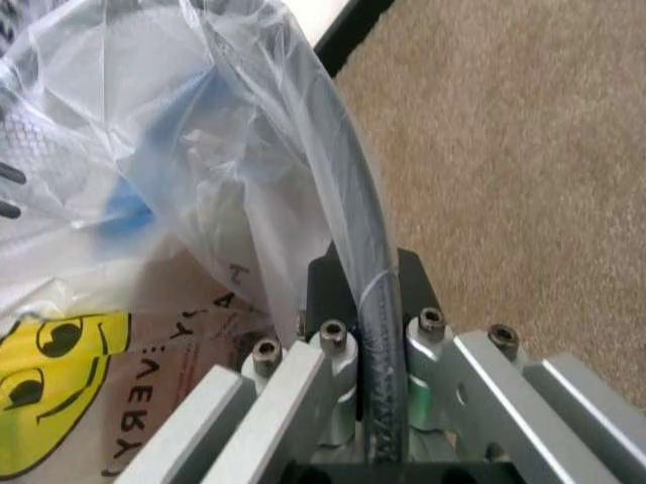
more distant of the spot at (570,237) / the spot at (397,114): the spot at (397,114)
distance from camera to the spot at (479,292): 32 cm
farther item, the spot at (637,192) vs the spot at (392,418): the spot at (637,192)
dist the spot at (397,114) to the spot at (423,338): 36 cm
the spot at (423,338) range from camera: 9 cm
the spot at (529,236) camera distance: 30 cm
the spot at (392,418) → the spot at (479,292) length: 27 cm
